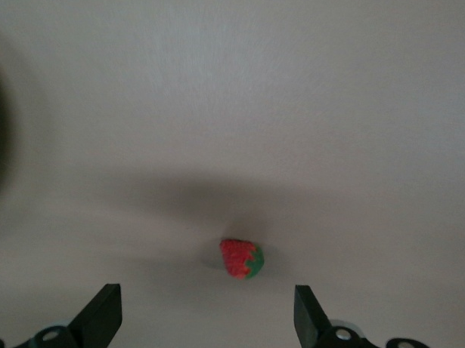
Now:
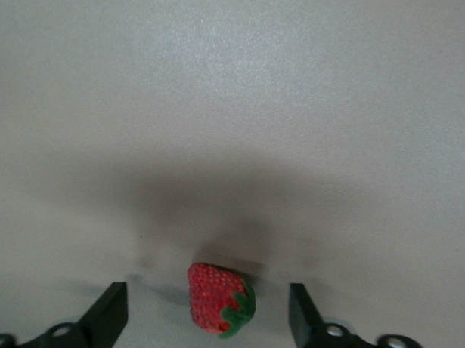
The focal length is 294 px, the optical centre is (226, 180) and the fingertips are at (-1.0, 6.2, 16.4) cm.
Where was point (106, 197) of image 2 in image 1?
[158, 202]
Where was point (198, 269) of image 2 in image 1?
[226, 242]
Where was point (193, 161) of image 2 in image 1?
[214, 176]
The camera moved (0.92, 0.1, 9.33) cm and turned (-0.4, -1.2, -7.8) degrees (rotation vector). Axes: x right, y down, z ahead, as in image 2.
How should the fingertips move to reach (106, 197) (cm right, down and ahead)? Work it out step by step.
Same point in image 1: (158, 202)
Lens distortion: small
With the camera's turn undone = (158, 202) rotated by (0.4, 1.2, 7.8) degrees = (162, 191)
Shift in x = 162 - 106 = 56 px
Pixels from centre = 162 - 226 = -64 px
Depth = (focal length * move right - pixels from centre * move ahead) / shift = (294 * 0.92 - (-64) * 9.33) / 56 = (270.48 - (-597.12)) / 56 = 867.6 / 56 = 15.5 cm
Right of the camera = (x - centre x) * depth / focal length = (106 - 226) * 15.5 / 294 = -6.3 cm
Down from the camera = (y - centre y) * depth / focal length = (197 - 180) * 15.5 / 294 = 0.9 cm
Offset = (right, down, depth) - fingertips = (-6.3, 0.9, 15.5) - (-1.0, 6.2, 16.4) = (-5.3, -5.3, -0.9) cm
Between the fingers? no
